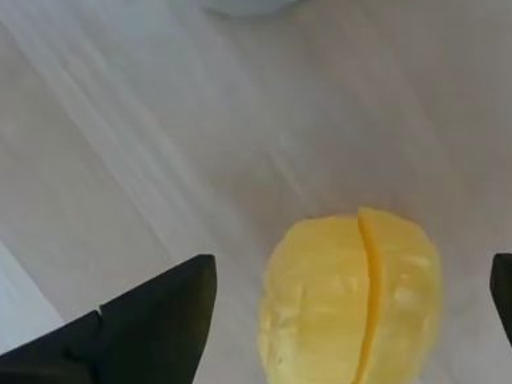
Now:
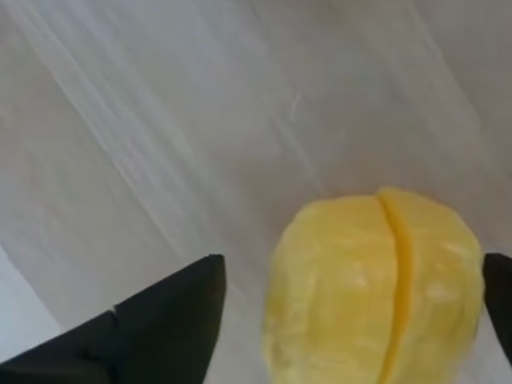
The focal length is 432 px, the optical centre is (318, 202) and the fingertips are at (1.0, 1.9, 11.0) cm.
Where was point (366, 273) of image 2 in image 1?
[344, 283]
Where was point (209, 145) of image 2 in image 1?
[204, 166]
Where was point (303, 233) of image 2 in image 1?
[292, 250]
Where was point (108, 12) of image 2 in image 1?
[115, 53]
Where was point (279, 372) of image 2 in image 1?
[273, 368]
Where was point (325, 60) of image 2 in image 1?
[307, 96]
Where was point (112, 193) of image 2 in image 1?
[116, 208]
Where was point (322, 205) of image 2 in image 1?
[308, 224]
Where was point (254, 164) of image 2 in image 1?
[245, 183]
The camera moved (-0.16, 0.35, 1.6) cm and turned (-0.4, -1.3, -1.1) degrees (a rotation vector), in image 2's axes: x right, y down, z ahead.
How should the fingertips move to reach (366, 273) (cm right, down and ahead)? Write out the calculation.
In image 1: (344, 283)
Lens distortion: small
With the camera's turn undone = (344, 283) rotated by (0.4, 1.3, 1.1) degrees = (352, 281)
Shift in x = 352 - 366 = -14 px
Pixels from centre = 352 - 318 = 34 px
Depth = (focal length * move right - pixels from centre * move ahead) / shift = (432 * (-0.16) - 34 * 1.6) / (-14) = (-69.12 - 54.4) / (-14) = -123.52 / (-14) = 8.8 cm
Right of the camera = (x - centre x) * depth / focal length = (366 - 318) * 8.8 / 432 = 1.0 cm
Down from the camera = (y - centre y) * depth / focal length = (273 - 202) * 8.8 / 432 = 1.4 cm
From the fingertips = (right, down, depth) - fingertips = (1.0, 1.4, 8.8) - (1.0, 1.9, 11.0) = (0.0, -0.5, -2.2) cm
Would closing now pinch that exact spot? maybe
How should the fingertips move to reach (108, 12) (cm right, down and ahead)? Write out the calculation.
In image 1: (115, 53)
Lens distortion: small
With the camera's turn undone = (115, 53) rotated by (0.4, 1.3, 1.1) degrees = (129, 47)
Shift in y = 47 - 12 = 35 px
Pixels from centre = 47 - 202 = -155 px
Depth = (focal length * move down - pixels from centre * move ahead) / shift = (432 * 0.35 - (-155) * 1.6) / 35 = (151.2 - (-248)) / 35 = 399.2 / 35 = 11.4 cm
Right of the camera = (x - centre x) * depth / focal length = (108 - 318) * 11.4 / 432 = -5.5 cm
Down from the camera = (y - centre y) * depth / focal length = (12 - 202) * 11.4 / 432 = -5.0 cm
From the fingertips = (right, down, depth) - fingertips = (-5.5, -5.0, 11.4) - (1.0, 1.9, 11.0) = (-6.5, -6.9, 0.4) cm
Would closing now pinch that exact spot? no
